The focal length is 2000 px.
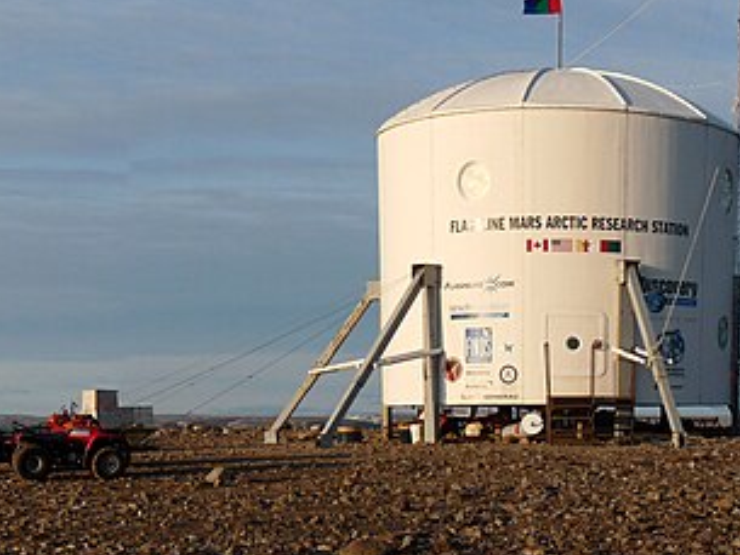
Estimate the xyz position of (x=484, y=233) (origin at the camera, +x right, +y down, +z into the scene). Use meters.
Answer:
(1.84, -0.70, 32.20)

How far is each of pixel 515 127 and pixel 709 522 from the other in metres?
14.8

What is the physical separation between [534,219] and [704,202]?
326 cm

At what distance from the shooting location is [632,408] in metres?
31.8

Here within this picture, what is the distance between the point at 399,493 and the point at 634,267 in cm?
1172

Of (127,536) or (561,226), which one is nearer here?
(127,536)

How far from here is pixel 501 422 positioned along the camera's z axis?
32211mm

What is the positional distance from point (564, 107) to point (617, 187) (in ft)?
5.08

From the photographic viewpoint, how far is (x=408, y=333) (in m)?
33.4

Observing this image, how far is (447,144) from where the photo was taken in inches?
1291

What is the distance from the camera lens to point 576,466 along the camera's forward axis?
945 inches

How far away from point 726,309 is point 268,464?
1133 centimetres

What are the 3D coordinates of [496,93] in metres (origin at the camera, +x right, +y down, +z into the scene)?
(2.10, -3.07, 33.26)

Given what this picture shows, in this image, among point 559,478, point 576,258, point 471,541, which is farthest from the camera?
point 576,258

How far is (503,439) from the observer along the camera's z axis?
31.4m

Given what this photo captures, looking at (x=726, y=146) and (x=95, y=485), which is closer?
(x=95, y=485)

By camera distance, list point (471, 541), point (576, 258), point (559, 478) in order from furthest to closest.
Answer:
1. point (576, 258)
2. point (559, 478)
3. point (471, 541)

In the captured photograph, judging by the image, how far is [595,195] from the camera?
3192cm

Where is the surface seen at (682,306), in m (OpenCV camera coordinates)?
(5.15, 0.48, 32.67)

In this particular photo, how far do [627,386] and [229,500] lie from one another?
12.7 m

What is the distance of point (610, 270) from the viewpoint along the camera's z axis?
3192cm

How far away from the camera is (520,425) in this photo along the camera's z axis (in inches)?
1232
